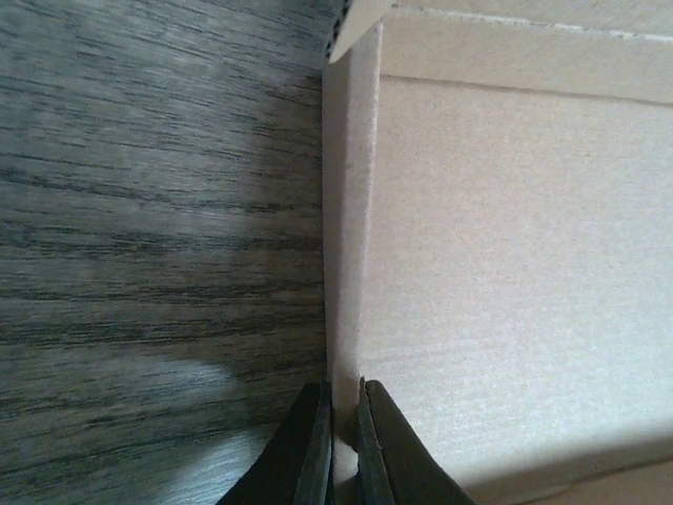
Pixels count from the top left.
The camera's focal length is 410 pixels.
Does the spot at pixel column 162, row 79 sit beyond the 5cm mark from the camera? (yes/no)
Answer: Yes.
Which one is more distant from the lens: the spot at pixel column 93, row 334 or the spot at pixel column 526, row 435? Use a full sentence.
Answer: The spot at pixel column 526, row 435 is the more distant one.
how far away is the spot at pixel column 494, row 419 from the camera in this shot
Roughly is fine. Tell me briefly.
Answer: Estimated at 14cm.
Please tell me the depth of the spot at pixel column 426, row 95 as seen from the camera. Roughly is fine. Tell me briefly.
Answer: Looks like 12cm.
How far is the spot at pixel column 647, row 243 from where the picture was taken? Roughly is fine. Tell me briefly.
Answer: The depth is 16cm.
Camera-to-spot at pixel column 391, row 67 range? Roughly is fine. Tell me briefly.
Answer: Approximately 11cm.
